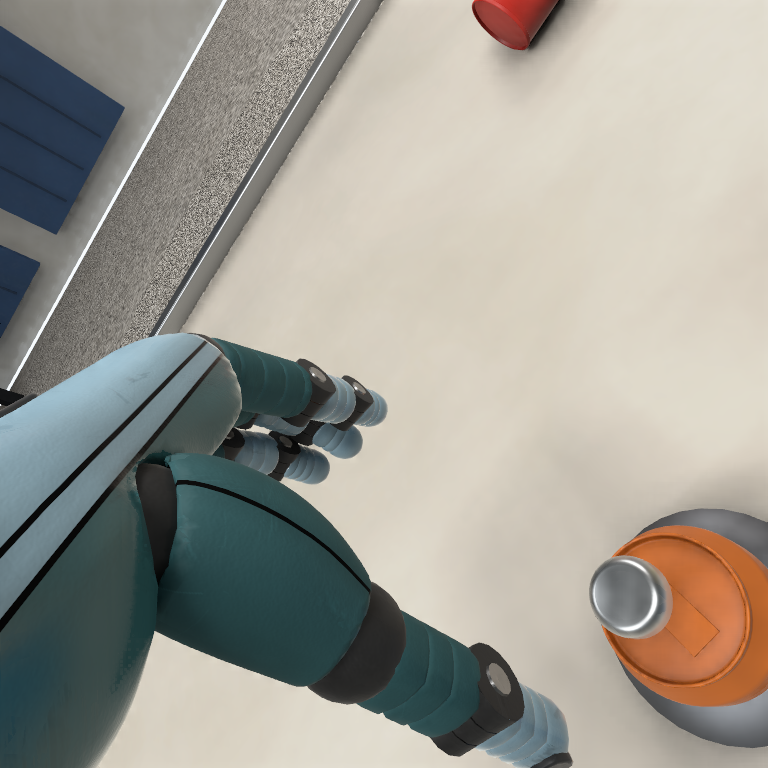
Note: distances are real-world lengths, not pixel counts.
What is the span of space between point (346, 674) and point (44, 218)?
6.61 meters

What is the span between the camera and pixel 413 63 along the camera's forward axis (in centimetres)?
66.9

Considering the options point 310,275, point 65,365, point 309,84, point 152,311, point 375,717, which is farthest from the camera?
point 65,365

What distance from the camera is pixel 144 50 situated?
5.40 metres

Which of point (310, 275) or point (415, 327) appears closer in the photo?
point (415, 327)

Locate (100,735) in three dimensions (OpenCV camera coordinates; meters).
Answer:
(-0.030, 0.037, 0.061)

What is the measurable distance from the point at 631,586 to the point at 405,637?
0.14 meters

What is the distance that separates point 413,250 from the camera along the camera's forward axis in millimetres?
542

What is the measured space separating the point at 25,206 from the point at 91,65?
4.693 ft

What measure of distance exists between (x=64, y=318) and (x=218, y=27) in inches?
118.80

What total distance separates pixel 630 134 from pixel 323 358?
1.082ft

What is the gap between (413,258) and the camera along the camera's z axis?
1.765 feet

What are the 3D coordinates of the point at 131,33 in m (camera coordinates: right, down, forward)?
(-2.296, -3.187, 5.295)

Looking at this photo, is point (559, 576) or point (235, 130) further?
point (235, 130)

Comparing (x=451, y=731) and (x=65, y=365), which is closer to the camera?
(x=451, y=731)

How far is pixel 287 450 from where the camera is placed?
18.0 centimetres

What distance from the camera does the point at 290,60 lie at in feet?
11.49

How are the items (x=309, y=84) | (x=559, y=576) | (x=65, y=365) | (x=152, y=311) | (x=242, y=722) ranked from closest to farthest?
(x=559, y=576) < (x=242, y=722) < (x=309, y=84) < (x=152, y=311) < (x=65, y=365)

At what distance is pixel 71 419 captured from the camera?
76mm

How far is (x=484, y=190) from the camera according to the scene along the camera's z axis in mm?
500

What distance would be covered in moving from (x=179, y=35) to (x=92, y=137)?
4.124 feet

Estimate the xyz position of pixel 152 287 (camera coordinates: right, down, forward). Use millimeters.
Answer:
(-1544, -644, 3884)

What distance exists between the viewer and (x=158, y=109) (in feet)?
18.65
